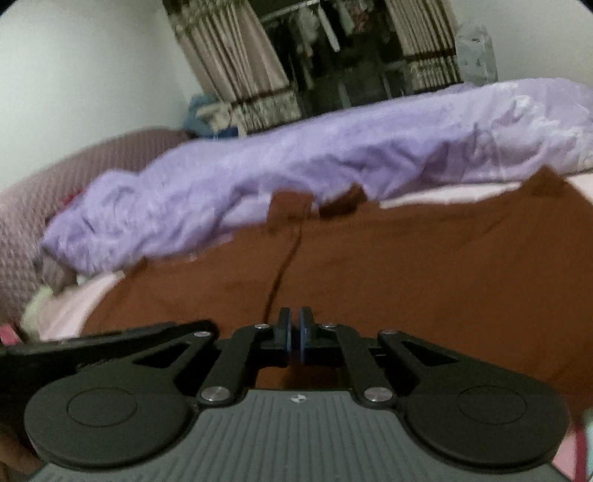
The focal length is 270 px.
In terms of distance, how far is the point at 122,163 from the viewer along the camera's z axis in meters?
1.382

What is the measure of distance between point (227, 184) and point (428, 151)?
1.561 ft

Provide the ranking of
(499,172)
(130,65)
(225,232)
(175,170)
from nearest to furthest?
1. (499,172)
2. (225,232)
3. (175,170)
4. (130,65)

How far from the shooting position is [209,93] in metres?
2.371

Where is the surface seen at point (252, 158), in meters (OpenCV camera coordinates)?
(-0.126, -0.241, 0.715)

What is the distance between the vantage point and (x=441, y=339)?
0.160 meters

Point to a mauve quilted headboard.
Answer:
(55,193)

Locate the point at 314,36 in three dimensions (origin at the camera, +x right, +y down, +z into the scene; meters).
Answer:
(0.160, -2.180, 2.246)

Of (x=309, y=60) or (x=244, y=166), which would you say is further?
(x=309, y=60)

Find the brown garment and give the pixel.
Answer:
[407,267]

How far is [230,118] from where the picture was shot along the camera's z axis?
7.196 feet

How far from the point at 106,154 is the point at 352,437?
73.26 inches

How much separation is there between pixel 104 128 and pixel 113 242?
5.172 feet

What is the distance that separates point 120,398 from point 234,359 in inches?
1.36

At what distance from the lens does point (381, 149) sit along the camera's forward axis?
42.3 cm

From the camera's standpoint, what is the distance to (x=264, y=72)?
2.017m

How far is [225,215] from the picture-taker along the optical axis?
50.3 centimetres

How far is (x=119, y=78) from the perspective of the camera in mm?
1637

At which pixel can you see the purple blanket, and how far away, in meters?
(296, 167), 0.492 meters

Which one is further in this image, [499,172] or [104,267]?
[104,267]
